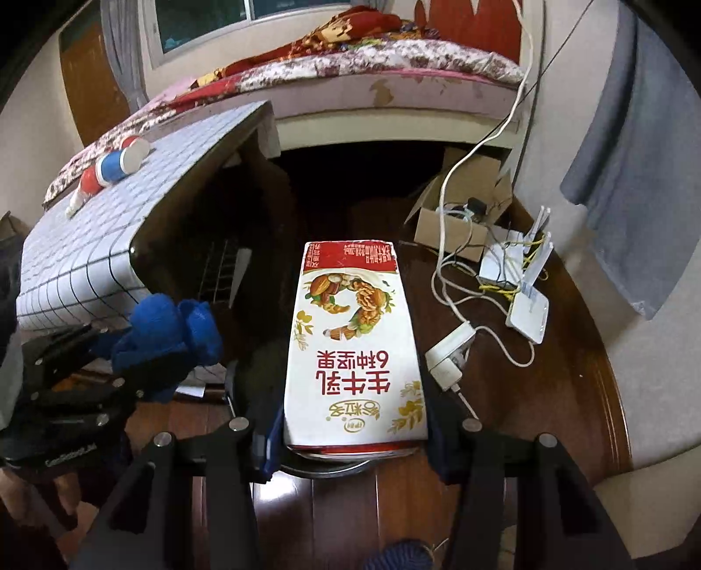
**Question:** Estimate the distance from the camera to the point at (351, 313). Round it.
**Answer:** 11 cm

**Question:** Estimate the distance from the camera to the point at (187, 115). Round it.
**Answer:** 50 cm

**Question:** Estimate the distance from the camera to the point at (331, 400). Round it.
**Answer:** 9 cm

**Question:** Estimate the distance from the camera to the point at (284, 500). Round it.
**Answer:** 40 cm

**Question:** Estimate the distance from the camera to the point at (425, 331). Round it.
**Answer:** 60 cm

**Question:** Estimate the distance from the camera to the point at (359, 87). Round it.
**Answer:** 51 cm

